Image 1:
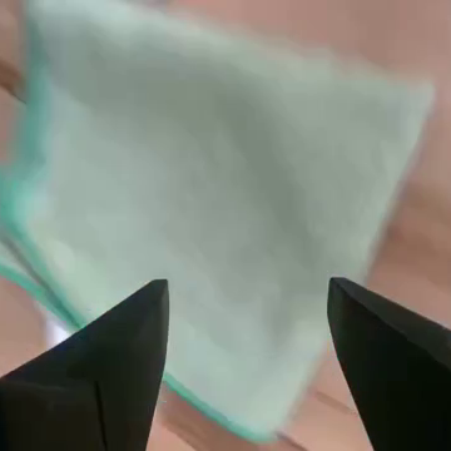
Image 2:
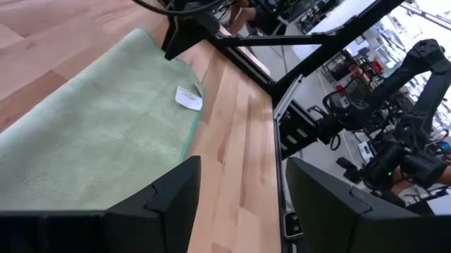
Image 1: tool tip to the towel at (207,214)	11 cm
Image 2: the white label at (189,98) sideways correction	8 cm to the left
